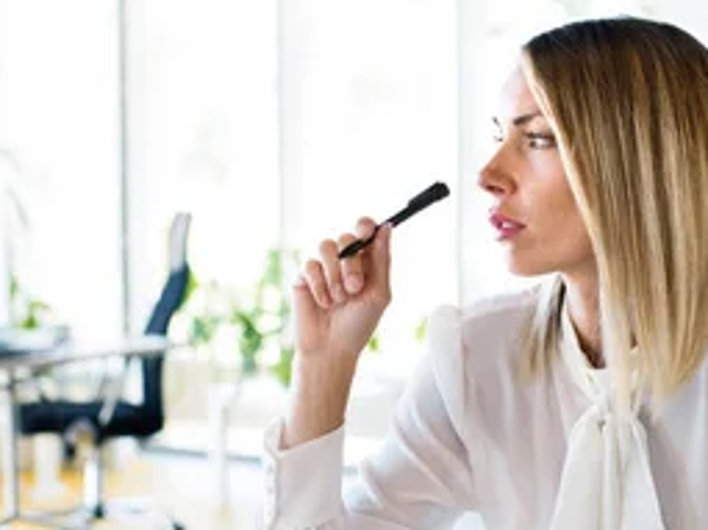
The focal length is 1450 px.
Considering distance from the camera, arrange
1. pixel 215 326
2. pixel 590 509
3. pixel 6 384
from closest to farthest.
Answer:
pixel 590 509 < pixel 6 384 < pixel 215 326

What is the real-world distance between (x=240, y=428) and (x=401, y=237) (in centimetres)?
135

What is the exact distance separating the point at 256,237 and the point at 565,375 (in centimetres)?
576

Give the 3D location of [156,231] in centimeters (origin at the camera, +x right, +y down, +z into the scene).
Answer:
(-97, -16, 742)

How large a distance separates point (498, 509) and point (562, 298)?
8.7 inches

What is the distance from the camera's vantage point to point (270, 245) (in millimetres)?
7044

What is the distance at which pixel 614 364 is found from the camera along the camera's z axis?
1.32m

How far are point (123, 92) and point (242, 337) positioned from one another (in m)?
1.60

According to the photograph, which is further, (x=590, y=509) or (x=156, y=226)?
(x=156, y=226)

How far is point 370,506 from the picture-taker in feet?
4.73

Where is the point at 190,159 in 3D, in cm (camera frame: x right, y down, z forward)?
(-80, -52, 736)

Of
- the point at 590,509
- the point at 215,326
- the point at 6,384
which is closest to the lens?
the point at 590,509

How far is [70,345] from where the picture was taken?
5.08m

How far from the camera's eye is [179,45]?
7372 mm

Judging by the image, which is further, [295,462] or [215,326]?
[215,326]

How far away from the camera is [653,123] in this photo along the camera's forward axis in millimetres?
1337

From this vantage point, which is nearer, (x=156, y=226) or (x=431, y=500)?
(x=431, y=500)

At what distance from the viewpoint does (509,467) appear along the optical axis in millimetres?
1394

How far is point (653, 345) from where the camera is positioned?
1.30 metres

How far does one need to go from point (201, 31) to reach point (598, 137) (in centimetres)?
616

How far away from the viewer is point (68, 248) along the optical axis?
7193mm

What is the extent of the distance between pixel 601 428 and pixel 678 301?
138mm

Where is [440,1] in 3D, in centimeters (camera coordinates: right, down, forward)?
(38, -116, 644)
